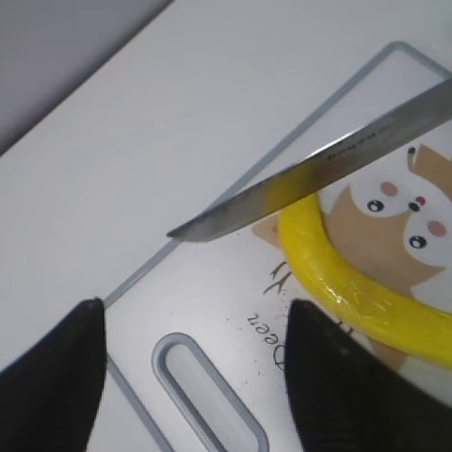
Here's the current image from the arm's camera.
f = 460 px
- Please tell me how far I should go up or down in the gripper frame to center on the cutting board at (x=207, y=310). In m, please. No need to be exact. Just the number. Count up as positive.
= -0.13
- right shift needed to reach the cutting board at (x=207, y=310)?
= yes
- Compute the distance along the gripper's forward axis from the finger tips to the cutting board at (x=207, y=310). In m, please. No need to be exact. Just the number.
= 0.21
